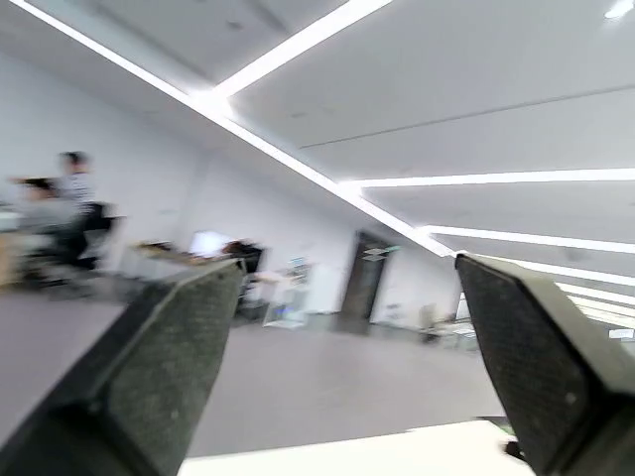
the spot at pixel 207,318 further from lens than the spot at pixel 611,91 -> nope
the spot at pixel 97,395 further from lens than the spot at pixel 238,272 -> nope
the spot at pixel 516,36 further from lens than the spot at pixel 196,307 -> yep
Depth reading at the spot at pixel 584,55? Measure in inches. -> approx. 70.6 in
